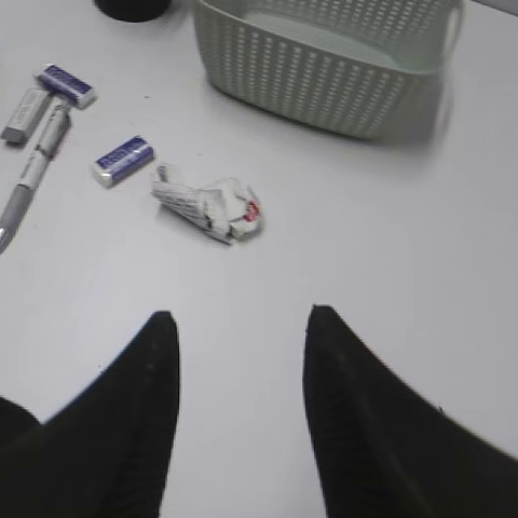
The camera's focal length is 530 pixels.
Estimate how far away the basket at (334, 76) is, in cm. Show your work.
Physical size: about 19.0 cm
Edges: (206, 72), (444, 72)
Size in the image = 444 - 206 = 238 px
Depth = focal length * physical size / size in the image = 530 * 19.0 / 238 = 42.3 cm
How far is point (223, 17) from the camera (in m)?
0.391
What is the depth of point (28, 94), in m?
0.434
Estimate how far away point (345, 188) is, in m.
0.439
